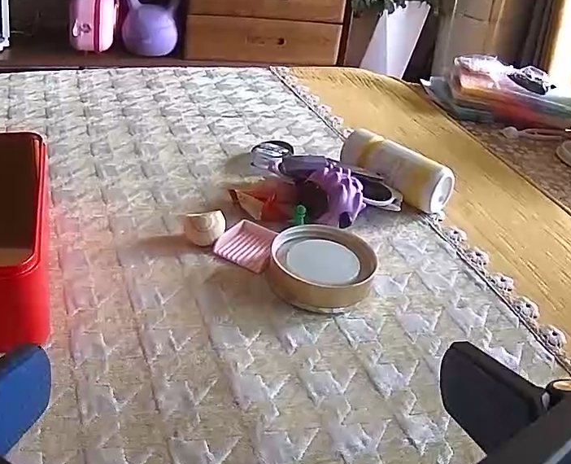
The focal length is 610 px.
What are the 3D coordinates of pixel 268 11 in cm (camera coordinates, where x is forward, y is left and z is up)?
(179.8, 4.6, 67.7)

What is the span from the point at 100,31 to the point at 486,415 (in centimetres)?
184.1

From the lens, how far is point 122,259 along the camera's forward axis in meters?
0.434

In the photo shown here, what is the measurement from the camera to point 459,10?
1.957 metres

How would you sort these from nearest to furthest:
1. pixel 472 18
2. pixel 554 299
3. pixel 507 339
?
pixel 507 339
pixel 554 299
pixel 472 18

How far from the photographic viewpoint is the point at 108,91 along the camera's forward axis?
699 millimetres

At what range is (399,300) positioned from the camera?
17.34 inches

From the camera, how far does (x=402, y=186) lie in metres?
0.542

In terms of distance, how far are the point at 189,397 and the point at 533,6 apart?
1971 millimetres

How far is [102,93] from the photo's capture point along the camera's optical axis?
0.696m

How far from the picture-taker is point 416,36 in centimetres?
202.0

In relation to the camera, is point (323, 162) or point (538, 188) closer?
point (323, 162)

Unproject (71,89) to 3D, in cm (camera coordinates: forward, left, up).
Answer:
(69.2, 25.8, 17.2)

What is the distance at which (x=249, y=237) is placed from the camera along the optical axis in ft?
1.567

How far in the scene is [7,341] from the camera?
0.333m

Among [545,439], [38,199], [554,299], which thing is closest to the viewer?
[545,439]

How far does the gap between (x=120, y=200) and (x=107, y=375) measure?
199 millimetres

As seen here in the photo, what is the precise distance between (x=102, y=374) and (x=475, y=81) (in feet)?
2.190

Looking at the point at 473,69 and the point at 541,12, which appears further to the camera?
the point at 541,12

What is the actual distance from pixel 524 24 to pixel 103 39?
4.558 feet

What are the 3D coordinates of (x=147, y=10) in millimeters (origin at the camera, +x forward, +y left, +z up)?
(1740, 416, 674)

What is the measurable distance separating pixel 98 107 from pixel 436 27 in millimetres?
1717

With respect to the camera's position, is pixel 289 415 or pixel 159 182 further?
pixel 159 182
